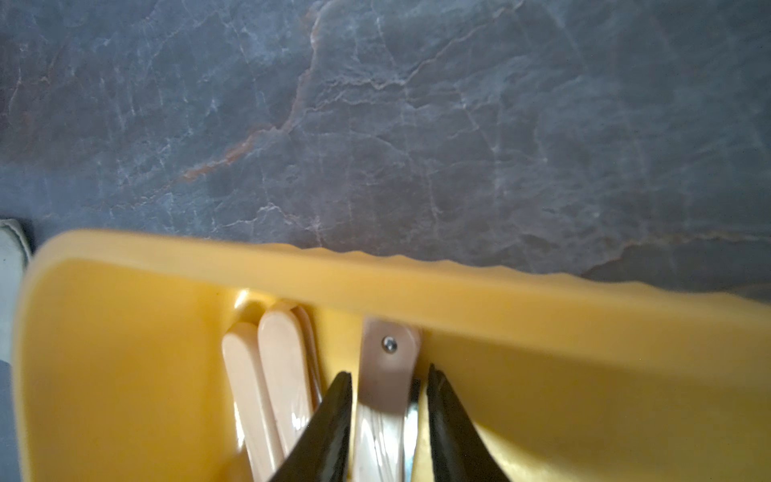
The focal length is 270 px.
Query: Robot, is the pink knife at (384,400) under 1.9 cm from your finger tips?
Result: yes
